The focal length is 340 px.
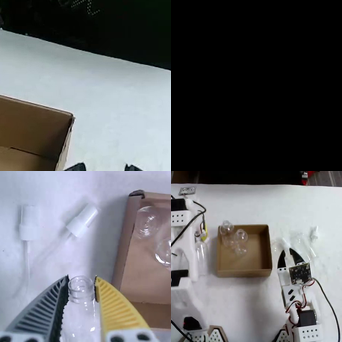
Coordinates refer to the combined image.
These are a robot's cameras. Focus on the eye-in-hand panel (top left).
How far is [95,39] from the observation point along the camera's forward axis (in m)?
0.628

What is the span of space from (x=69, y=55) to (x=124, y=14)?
0.166 metres

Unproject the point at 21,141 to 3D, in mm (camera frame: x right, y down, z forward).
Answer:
(-55, 48, 288)

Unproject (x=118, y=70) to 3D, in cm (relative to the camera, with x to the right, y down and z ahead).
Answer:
(4.4, -2.0, 45.0)

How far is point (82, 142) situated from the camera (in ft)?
1.056

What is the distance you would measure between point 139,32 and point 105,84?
21.4 cm

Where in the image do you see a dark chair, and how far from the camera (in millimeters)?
[143, 2], 553 millimeters

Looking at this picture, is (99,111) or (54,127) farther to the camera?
(99,111)

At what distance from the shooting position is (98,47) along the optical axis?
637 mm

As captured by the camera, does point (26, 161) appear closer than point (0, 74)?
Yes

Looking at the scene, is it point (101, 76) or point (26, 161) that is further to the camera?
point (101, 76)

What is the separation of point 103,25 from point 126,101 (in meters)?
0.245

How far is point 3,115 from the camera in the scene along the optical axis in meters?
0.275

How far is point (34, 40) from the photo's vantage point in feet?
1.570

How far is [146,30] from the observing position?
593 mm

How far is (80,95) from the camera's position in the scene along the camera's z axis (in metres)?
0.388

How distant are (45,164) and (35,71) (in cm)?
15.3

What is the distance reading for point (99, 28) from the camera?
610 mm
